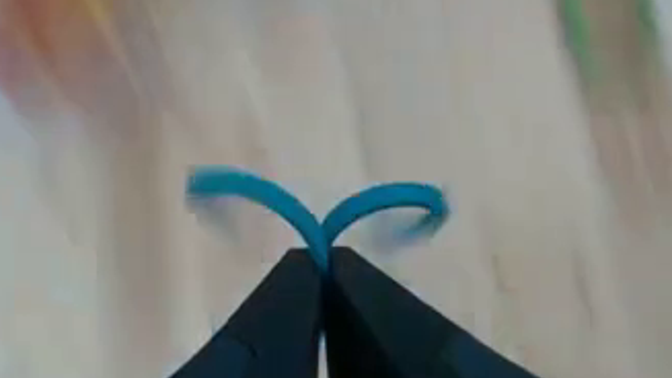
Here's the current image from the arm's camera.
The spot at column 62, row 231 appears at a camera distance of 29.0cm.
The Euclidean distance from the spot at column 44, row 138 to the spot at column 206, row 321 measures 11.5cm.
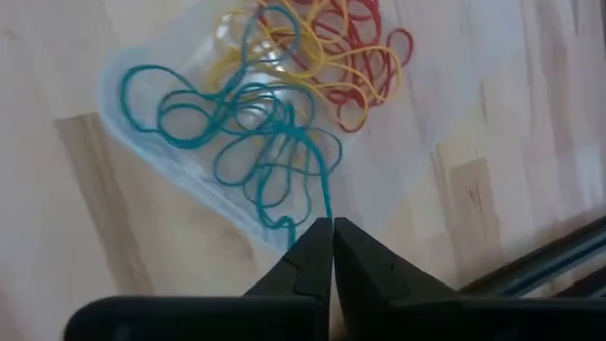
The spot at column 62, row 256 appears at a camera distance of 19.3cm.
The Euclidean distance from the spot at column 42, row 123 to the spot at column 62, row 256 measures 7.9cm.
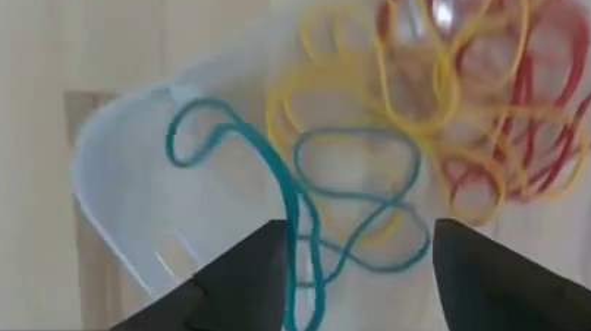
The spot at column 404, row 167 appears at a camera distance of 21.5cm.
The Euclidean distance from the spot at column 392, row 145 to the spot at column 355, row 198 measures 3.0cm.
